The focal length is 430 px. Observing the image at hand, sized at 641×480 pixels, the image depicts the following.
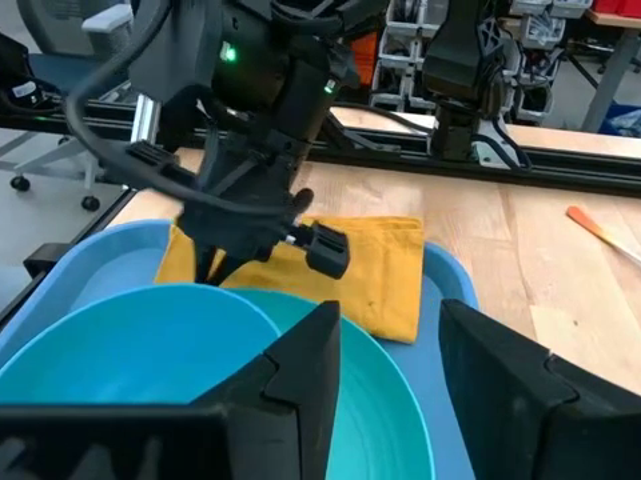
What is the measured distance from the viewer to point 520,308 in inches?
14.55

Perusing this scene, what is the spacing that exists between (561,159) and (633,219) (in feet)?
0.38

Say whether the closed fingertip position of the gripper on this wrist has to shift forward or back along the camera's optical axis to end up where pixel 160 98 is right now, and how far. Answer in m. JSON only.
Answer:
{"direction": "forward", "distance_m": 0.129}

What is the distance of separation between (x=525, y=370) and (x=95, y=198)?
2086 mm

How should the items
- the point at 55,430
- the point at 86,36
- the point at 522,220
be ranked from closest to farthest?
the point at 55,430 → the point at 522,220 → the point at 86,36

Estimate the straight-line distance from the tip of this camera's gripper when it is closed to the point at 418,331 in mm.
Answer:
251

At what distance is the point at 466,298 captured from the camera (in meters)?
0.35

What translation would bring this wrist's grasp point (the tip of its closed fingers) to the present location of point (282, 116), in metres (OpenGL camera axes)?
(-0.041, 0.097, -0.165)

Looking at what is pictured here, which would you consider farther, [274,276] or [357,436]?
[274,276]

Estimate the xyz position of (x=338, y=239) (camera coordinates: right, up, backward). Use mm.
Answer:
(14, 0, -330)

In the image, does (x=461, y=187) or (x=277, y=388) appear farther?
(x=461, y=187)

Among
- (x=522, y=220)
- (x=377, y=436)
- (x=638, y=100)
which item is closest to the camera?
(x=377, y=436)

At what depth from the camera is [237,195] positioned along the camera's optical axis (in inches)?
10.85

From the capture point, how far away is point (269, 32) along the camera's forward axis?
0.791ft

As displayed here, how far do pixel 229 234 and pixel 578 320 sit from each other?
0.30m

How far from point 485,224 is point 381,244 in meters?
0.15

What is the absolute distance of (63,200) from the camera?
6.163 ft

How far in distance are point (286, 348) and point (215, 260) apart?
0.28 metres

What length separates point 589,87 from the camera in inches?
116.71

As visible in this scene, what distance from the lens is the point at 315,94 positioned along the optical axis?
0.895 ft

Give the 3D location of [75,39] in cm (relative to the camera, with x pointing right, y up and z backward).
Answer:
(-101.8, 83.7, -185.1)

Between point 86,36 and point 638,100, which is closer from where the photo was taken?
point 86,36

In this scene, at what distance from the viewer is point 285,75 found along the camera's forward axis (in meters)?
0.26

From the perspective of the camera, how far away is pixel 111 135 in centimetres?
60.3

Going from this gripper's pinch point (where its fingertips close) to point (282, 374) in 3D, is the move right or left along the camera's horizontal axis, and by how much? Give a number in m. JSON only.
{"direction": "left", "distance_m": 0.023}

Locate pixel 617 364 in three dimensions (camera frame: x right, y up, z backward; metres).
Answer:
(0.235, -0.099, -0.324)

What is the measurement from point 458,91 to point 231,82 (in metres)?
0.32
